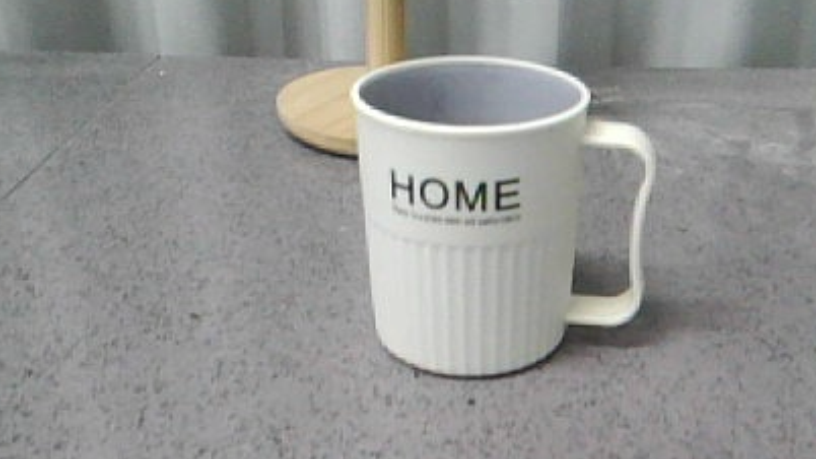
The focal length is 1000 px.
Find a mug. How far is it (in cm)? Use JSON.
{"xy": [467, 139], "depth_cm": 32.0}
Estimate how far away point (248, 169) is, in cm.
53.6
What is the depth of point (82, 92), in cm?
63.1
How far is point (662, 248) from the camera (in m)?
0.474
